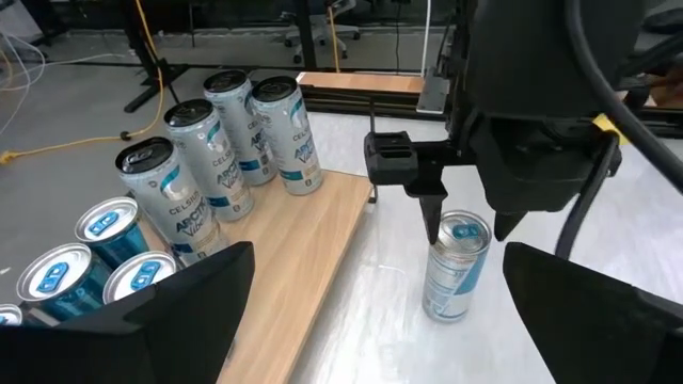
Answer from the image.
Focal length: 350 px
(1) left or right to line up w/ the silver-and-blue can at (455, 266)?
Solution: right
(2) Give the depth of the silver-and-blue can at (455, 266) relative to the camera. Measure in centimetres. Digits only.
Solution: 30.5
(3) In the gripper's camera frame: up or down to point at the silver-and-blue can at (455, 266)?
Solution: down
